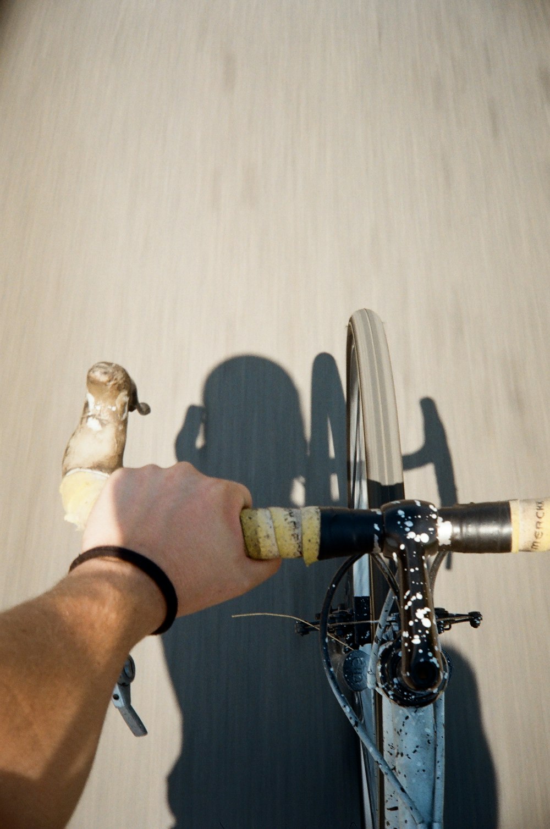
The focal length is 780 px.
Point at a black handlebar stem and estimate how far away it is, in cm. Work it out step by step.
Pixel: (416, 590)
Endpoints: (407, 501), (424, 691)
Size in the image = sqrt((424 - 407)^2 + (691 - 501)^2) = 191 px
Actual size: about 11.6 cm
Distance = focal length * actual size / size in the image = 780 * 11.6 / 191 = 47.4 cm
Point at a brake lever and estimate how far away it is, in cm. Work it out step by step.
Pixel: (126, 698)
Endpoints: (128, 657), (135, 736)
Size in the image = sqrt((135 - 128)^2 + (736 - 657)^2) = 79 px
Actual size: about 6.8 cm
Distance = focal length * actual size / size in the image = 780 * 6.8 / 79 = 67.1 cm
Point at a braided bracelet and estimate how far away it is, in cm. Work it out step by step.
Pixel: (145, 569)
Endpoints: (94, 547), (177, 604)
Size in the image = sqrt((177 - 94)^2 + (604 - 547)^2) = 101 px
Actual size: about 6.1 cm
Distance = focal length * actual size / size in the image = 780 * 6.1 / 101 = 47.1 cm
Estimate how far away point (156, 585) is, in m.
0.47
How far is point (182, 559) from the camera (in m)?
0.49
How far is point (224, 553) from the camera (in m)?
0.50
